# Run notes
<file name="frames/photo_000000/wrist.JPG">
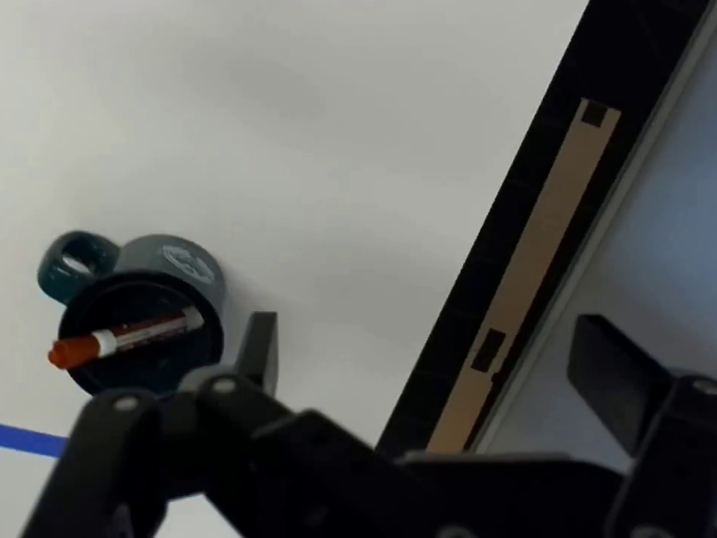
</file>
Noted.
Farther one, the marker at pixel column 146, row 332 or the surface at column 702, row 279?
surface at column 702, row 279

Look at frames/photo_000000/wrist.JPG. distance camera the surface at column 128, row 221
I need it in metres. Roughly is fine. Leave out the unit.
0.40

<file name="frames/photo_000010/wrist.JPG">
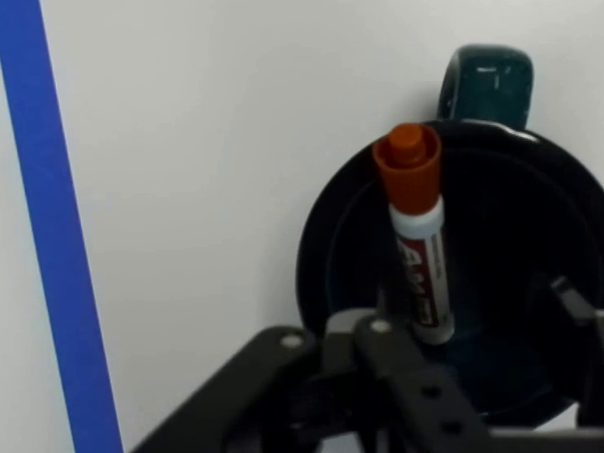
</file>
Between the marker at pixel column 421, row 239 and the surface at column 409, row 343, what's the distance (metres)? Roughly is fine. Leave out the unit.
0.07

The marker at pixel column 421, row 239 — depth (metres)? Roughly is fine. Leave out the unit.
0.18

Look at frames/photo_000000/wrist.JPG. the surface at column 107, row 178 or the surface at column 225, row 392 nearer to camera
surface at column 225, row 392

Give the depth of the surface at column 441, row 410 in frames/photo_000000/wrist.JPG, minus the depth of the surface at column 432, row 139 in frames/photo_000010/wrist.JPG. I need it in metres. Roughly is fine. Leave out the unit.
1.48

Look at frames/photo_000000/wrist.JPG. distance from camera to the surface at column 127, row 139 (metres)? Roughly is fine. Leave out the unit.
0.38

